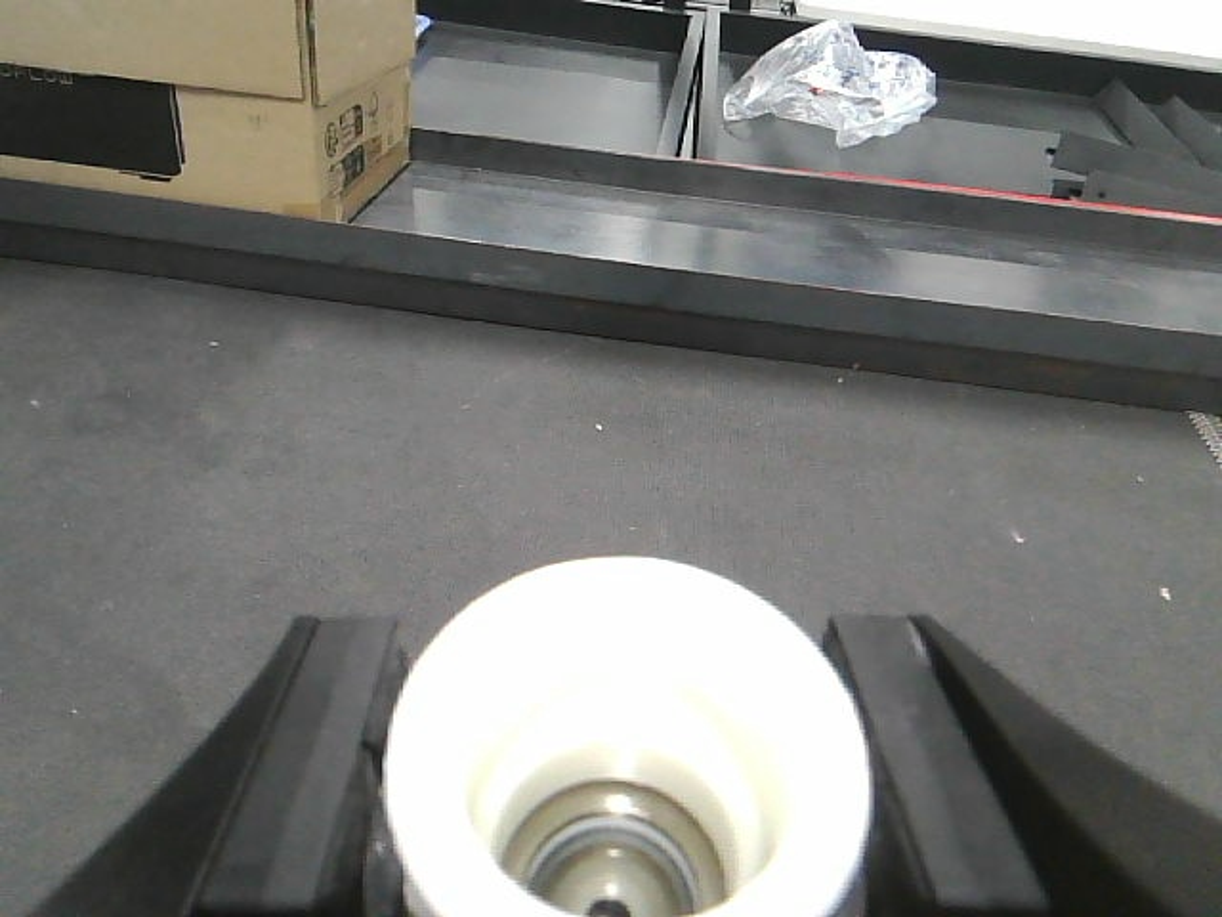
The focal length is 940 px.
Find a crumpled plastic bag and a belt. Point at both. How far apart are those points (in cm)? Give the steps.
Crumpled plastic bag: pixel (829, 79), depth ≈ 146.1 cm
Belt: pixel (285, 440), depth ≈ 69.3 cm
Gap in the image plane ≈ 79.2 cm
Depth gap = 146.1 − 69.3 = 76.8 cm
Straight-line distance = √(gap in the image plane² + depth gap²) = √(79.2² + 76.8²) = 110.3 cm
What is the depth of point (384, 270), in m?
0.805
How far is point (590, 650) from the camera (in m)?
0.116
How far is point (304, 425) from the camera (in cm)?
70.8
